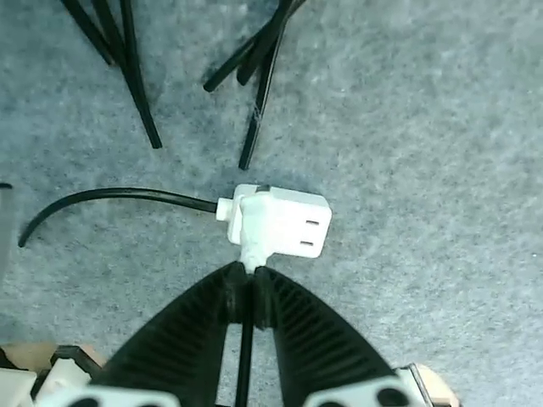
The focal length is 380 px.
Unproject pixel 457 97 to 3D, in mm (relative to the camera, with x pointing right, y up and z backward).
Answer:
(82, 50, -179)

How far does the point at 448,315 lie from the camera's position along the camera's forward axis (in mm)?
246

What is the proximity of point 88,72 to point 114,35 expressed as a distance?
22 mm

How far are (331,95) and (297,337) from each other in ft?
0.386

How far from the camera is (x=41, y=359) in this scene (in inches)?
9.79

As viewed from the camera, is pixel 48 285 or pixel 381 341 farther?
pixel 381 341

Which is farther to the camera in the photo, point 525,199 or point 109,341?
point 109,341

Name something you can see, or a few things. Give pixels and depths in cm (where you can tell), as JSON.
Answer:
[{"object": "white outlet socket", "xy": [288, 222], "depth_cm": 18.7}, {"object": "white two-prong plug", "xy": [248, 237]}]

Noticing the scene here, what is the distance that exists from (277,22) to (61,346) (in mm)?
234

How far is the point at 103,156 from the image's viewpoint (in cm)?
18.8

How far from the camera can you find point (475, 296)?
240mm

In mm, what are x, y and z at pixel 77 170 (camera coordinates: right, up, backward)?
(-101, 17, -191)

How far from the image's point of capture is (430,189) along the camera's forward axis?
7.98 inches

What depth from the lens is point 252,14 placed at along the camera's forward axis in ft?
0.524

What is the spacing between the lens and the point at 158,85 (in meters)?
0.173

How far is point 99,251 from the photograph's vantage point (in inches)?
8.45

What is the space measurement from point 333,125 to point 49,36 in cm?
13.0
